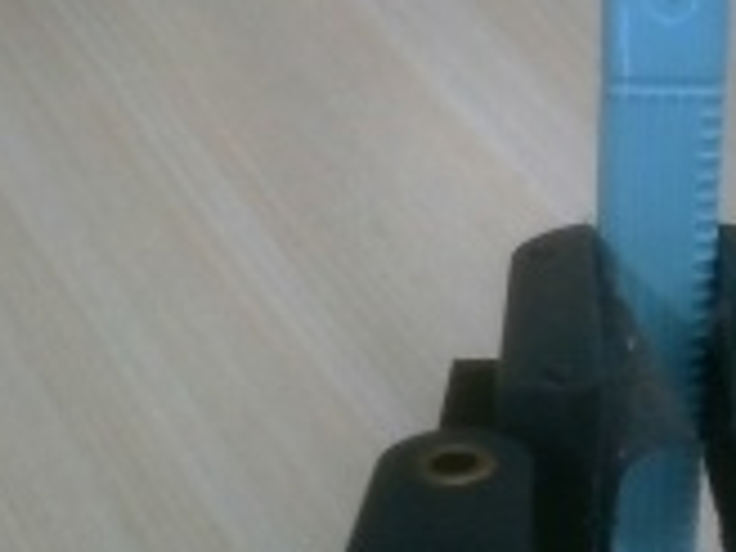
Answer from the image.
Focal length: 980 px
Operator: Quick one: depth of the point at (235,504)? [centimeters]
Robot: 17.5 centimeters
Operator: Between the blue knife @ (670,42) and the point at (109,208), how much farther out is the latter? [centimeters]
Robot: 13.3 centimeters
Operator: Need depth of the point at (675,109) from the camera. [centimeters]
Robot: 7.4 centimeters
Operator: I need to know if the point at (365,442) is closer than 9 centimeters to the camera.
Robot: no
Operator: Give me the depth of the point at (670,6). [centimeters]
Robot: 7.1 centimeters
